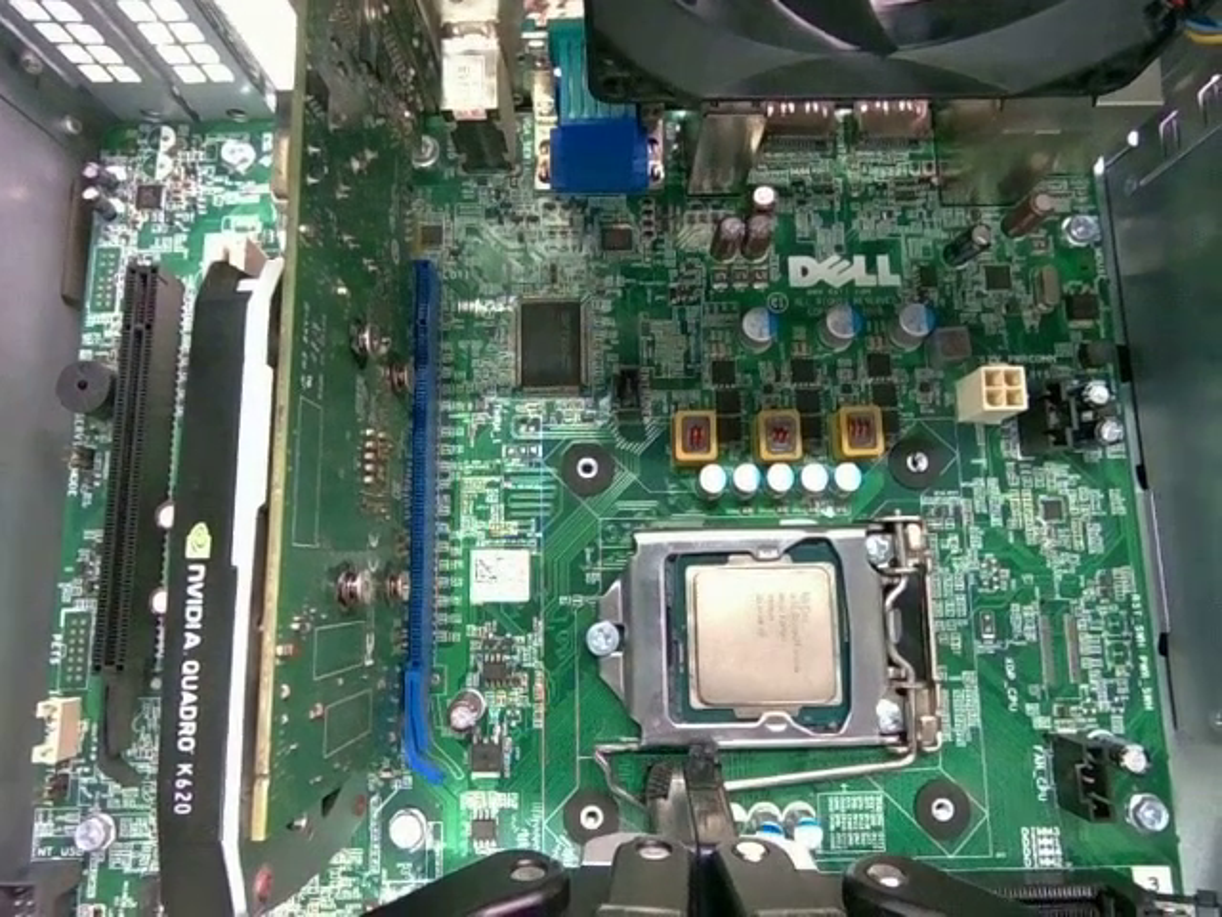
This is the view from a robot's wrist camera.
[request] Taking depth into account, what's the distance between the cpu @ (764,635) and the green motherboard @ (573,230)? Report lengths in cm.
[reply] 10.3 cm
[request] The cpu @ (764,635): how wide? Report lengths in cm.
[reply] 3.2 cm
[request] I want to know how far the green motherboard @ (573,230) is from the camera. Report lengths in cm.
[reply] 18.0 cm
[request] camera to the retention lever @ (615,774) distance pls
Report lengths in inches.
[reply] 6.4 in
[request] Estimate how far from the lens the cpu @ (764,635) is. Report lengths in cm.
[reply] 16.1 cm
